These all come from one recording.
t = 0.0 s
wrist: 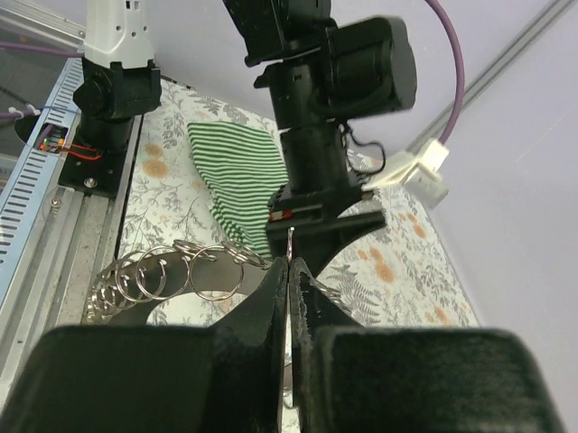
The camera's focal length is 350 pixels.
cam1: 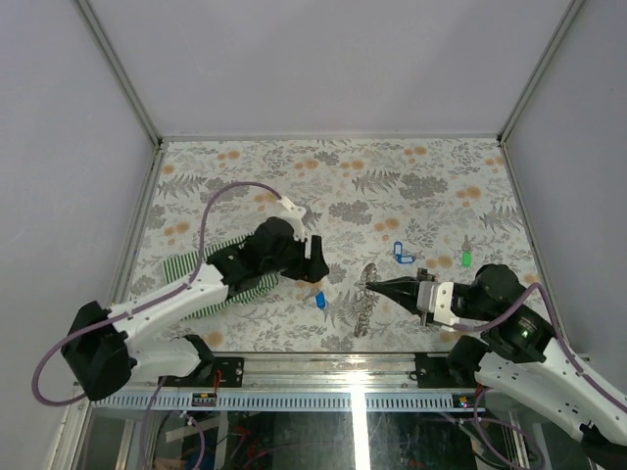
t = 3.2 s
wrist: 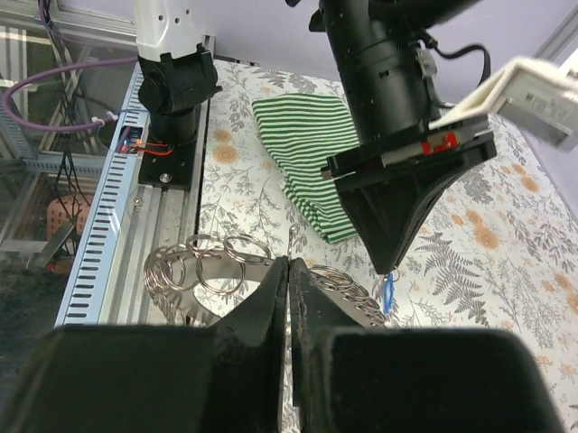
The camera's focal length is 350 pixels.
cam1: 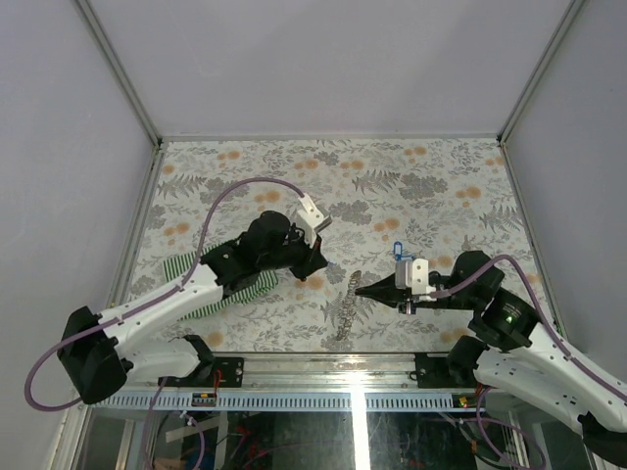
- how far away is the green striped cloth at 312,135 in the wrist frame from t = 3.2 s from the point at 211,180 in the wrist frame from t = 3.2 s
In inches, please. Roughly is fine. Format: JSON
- {"estimate_in": 8}
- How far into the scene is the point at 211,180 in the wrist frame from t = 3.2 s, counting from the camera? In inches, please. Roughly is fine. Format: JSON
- {"estimate_in": 20}
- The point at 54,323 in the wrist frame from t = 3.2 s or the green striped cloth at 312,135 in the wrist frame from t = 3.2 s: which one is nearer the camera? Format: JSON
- {"estimate": "point at 54,323 in the wrist frame from t = 3.2 s"}
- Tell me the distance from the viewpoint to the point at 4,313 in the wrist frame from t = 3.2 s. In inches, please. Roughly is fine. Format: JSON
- {"estimate_in": 14}
